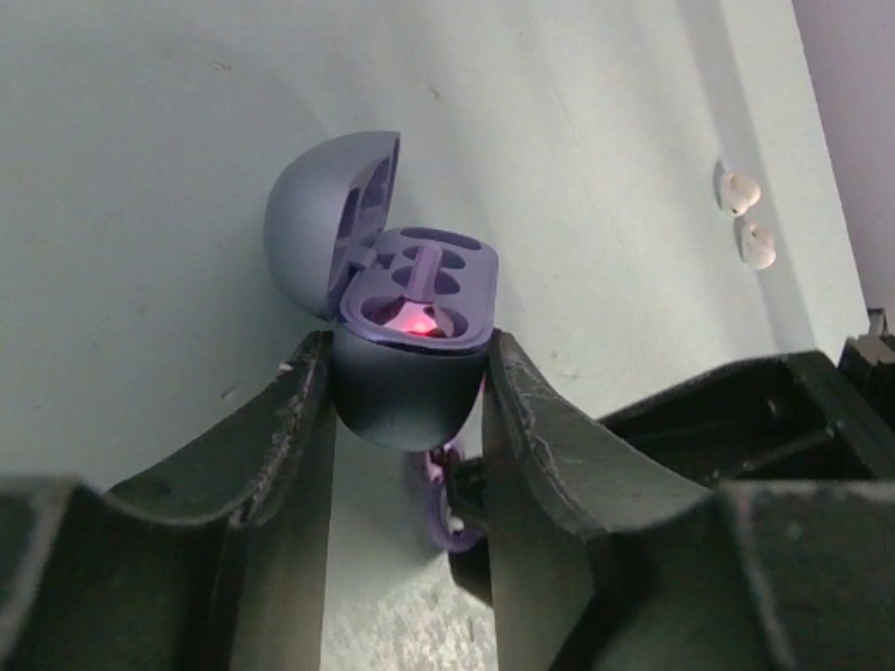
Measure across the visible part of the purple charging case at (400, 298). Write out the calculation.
Actual size ≈ 5.8 cm
Edges: (325, 144), (462, 424)
Apparent size = √((462 - 325)² + (424 - 144)²) = 312 px
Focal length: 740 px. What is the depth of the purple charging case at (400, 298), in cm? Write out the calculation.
Distance = focal length × actual size / apparent size = 740 × 5.8 / 312 = 13.8 cm
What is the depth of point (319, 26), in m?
0.17
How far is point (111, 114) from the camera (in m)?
0.13
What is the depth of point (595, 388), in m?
0.25
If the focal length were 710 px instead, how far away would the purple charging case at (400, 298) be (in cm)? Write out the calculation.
Distance = focal length × actual size / apparent size = 710 × 5.8 / 312 = 13.2 cm
